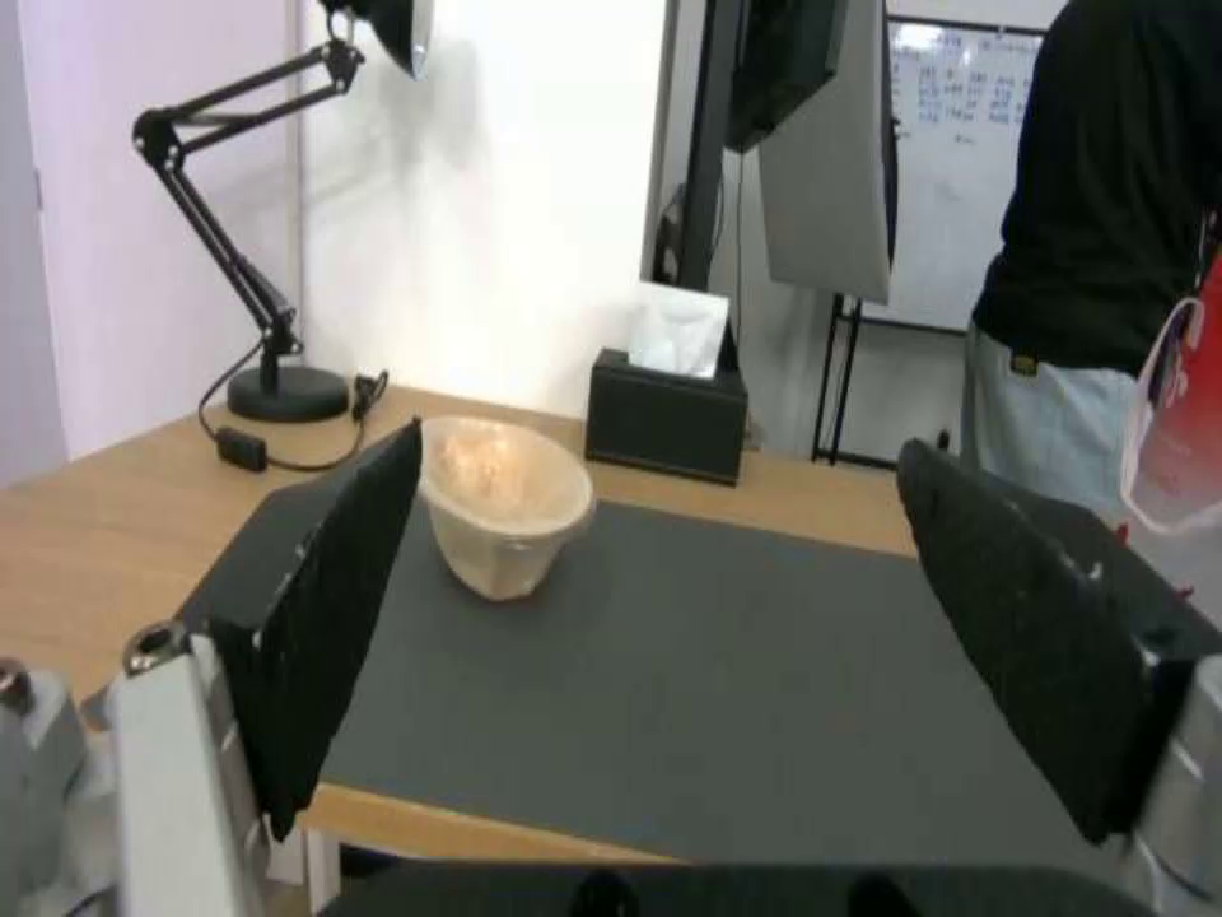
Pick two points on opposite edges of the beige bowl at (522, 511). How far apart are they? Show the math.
Actual size ≈ 12.1 cm
Endpoints: (429, 507), (592, 514)
Apparent size = sqrt((592 - 429)^2 + (514 - 507)^2) = 163 px
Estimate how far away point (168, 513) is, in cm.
54.8
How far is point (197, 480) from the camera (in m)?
0.61
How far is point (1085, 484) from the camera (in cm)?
117.1
